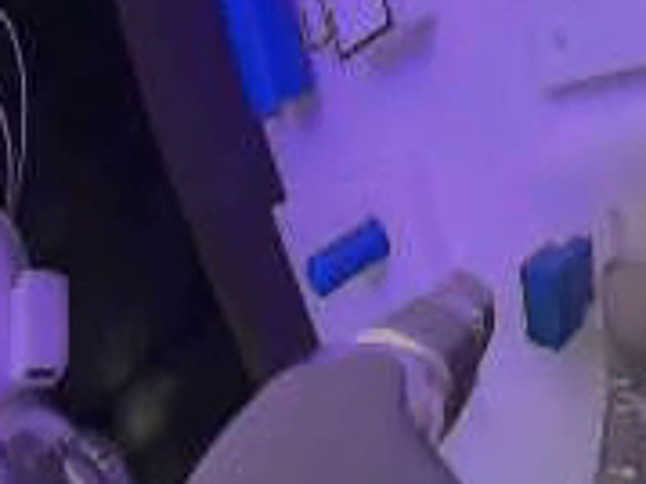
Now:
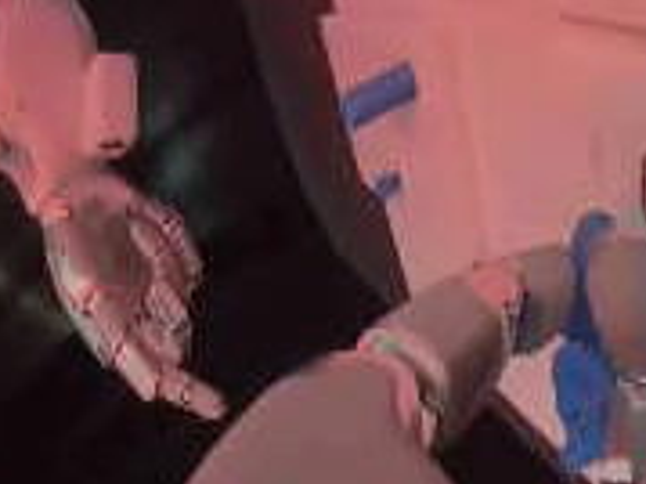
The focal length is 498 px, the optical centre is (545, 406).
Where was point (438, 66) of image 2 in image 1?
[410, 211]
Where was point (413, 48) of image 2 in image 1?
[379, 200]
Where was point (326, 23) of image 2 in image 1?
[278, 211]
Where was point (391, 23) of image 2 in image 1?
[351, 183]
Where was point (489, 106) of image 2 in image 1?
[475, 236]
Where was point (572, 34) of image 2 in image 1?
[569, 108]
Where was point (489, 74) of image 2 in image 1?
[472, 197]
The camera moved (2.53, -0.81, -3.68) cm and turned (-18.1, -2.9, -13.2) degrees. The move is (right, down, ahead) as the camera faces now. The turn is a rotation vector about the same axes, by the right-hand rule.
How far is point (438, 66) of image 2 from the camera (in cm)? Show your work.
Match in image 1: (410, 211)
Lens distortion: too large to triangulate
Depth ≈ 20.8 cm
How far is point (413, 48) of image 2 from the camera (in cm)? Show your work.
Match in image 1: (379, 200)
Lens distortion: too large to triangulate
Depth ≈ 21.5 cm
